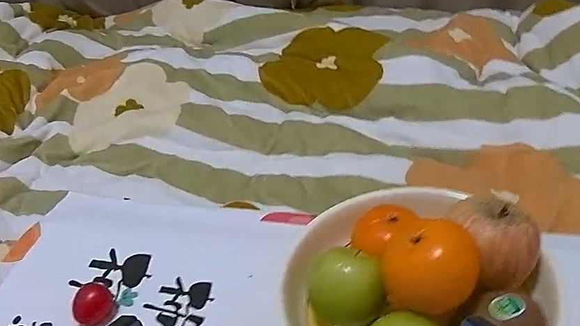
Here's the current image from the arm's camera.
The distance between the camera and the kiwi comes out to 0.297 metres.
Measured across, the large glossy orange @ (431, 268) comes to 0.058 metres.
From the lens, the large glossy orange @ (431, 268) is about 0.289 metres away.
